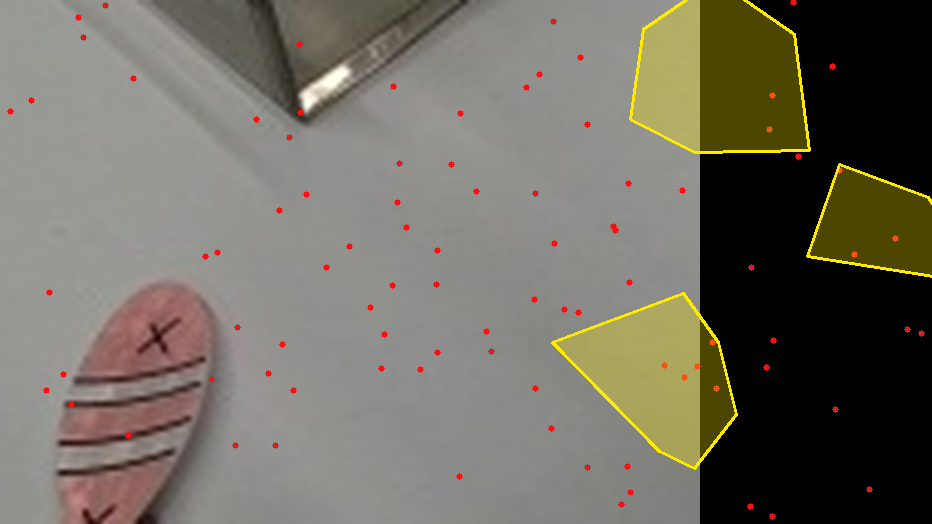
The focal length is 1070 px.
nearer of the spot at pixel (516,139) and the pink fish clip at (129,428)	The pink fish clip at (129,428).
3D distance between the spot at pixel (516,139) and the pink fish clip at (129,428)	9.0 centimetres.
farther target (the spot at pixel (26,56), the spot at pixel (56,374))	The spot at pixel (26,56).
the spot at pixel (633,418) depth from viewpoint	16.4 centimetres.
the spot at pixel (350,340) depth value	18.1 centimetres.
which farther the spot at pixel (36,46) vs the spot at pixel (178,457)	The spot at pixel (36,46).
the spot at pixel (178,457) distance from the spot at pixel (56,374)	3.1 centimetres.
